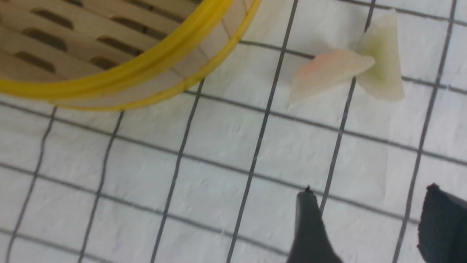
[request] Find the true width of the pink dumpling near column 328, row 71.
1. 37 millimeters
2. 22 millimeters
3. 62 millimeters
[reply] 2.
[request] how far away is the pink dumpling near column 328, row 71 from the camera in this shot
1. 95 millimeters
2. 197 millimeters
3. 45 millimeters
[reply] 2.
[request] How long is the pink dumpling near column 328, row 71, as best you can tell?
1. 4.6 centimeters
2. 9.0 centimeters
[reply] 1.
